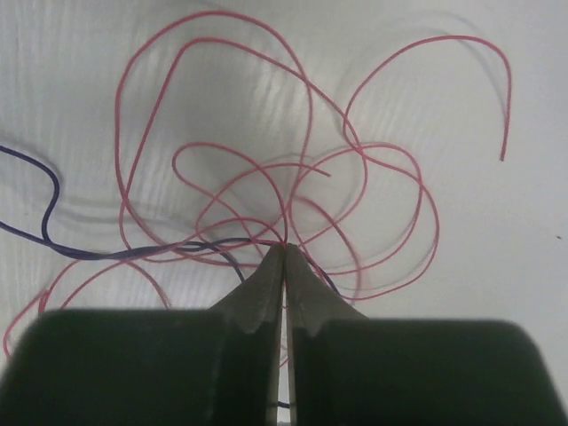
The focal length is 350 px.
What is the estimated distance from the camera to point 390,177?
0.182 metres

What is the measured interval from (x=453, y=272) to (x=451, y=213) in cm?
4.3

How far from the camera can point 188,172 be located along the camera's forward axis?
155mm

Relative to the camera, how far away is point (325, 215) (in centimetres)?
18.1

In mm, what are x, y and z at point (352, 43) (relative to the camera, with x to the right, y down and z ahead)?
(28, -74, 153)

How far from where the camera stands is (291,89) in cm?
15.3

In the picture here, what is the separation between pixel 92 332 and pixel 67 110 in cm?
13.5

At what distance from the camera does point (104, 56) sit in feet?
0.428

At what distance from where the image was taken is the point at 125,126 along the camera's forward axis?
142 millimetres

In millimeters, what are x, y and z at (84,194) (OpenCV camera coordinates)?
(-90, -7, 148)

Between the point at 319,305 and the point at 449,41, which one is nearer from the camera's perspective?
the point at 319,305

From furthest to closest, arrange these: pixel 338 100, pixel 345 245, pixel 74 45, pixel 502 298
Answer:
pixel 502 298 > pixel 345 245 > pixel 338 100 > pixel 74 45

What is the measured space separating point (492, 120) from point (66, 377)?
8.41 inches

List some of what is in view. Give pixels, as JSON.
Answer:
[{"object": "red-pink strands", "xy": [210, 145]}]

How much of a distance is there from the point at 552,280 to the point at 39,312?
31.7 centimetres

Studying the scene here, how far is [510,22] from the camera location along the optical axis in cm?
16.8

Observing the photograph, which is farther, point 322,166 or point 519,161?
point 519,161

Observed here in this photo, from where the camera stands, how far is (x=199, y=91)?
0.144 m
